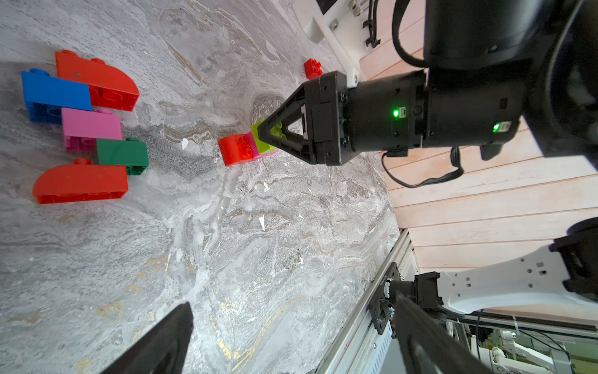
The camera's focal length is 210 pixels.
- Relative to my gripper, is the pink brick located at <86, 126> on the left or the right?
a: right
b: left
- b
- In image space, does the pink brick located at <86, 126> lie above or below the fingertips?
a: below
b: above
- b
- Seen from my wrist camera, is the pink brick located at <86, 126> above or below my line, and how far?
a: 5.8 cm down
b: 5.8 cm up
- b
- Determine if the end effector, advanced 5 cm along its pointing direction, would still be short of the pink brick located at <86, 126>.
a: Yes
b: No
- a
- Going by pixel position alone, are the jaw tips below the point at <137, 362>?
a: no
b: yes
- a
